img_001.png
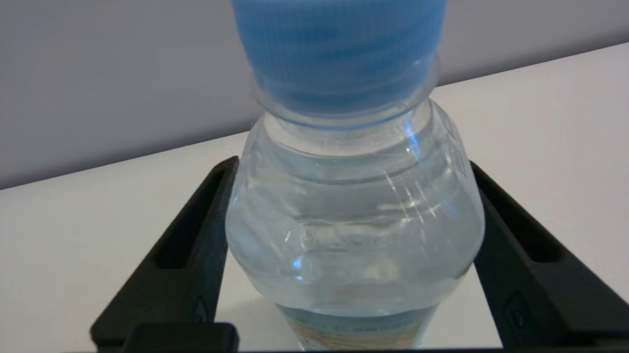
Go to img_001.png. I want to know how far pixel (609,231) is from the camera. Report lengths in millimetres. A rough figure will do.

193 millimeters

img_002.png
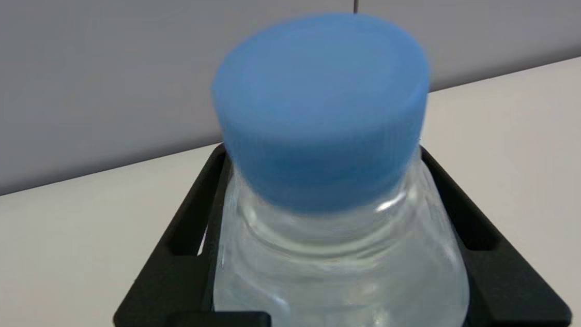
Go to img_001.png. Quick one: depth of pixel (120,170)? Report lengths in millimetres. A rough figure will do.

285 millimeters

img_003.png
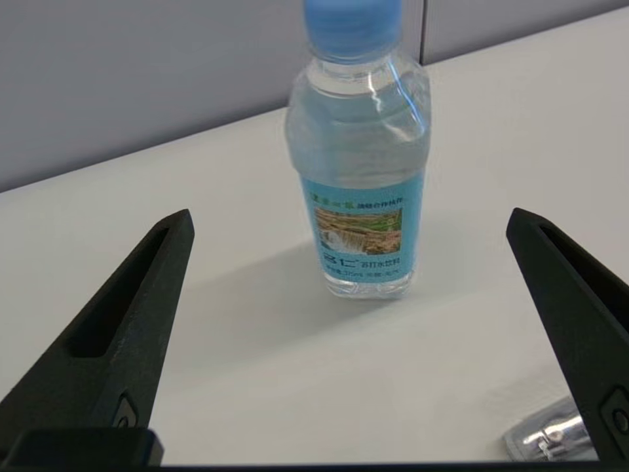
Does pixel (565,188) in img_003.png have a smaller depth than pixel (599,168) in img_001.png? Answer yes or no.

No

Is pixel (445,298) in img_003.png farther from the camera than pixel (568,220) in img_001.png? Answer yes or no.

Yes

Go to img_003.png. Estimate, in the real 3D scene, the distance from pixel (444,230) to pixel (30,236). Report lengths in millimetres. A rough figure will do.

313 millimeters

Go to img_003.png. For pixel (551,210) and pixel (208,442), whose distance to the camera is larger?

Pixel (551,210)

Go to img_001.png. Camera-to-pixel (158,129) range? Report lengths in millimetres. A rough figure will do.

282 millimeters

